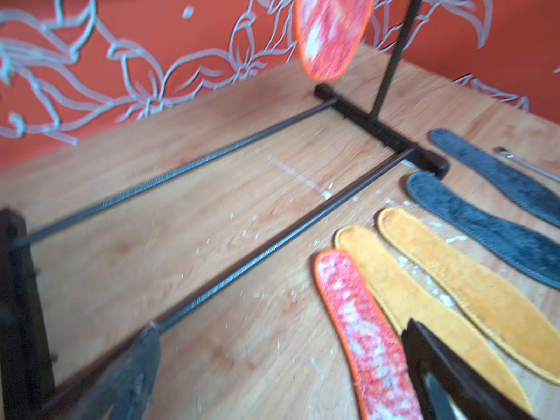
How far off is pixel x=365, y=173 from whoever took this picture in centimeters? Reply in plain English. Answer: Measured from the camera, pixel x=365, y=173 is 40.7 cm away.
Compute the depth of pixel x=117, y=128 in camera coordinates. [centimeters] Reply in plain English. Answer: In this image, the depth of pixel x=117, y=128 is roughly 43.7 cm.
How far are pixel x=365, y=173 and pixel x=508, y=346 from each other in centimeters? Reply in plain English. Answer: The Euclidean distance from pixel x=365, y=173 to pixel x=508, y=346 measures 26.2 cm.
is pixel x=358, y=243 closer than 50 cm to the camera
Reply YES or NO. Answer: YES.
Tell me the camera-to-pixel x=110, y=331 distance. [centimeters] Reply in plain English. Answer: Pixel x=110, y=331 lies at roughly 24.7 cm from the camera.
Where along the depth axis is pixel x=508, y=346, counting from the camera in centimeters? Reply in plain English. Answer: In this image, the depth of pixel x=508, y=346 is roughly 26.2 cm.
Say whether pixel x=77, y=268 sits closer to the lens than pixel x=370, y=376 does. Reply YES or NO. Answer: NO.
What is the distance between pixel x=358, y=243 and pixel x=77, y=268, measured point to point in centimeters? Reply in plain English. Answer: The segment joining pixel x=358, y=243 and pixel x=77, y=268 has a length of 35.5 cm.
